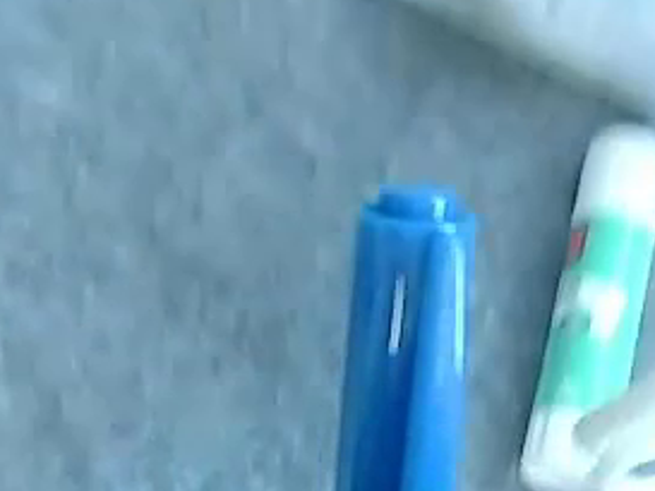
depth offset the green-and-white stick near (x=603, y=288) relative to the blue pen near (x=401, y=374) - 126 mm
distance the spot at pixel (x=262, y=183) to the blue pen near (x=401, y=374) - 156 mm
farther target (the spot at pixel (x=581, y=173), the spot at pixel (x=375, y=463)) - The spot at pixel (x=581, y=173)
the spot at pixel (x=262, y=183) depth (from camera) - 261 mm
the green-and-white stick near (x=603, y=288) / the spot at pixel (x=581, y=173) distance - 41 mm
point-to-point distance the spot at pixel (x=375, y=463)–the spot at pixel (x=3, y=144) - 175 mm
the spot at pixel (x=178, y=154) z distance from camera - 263 mm
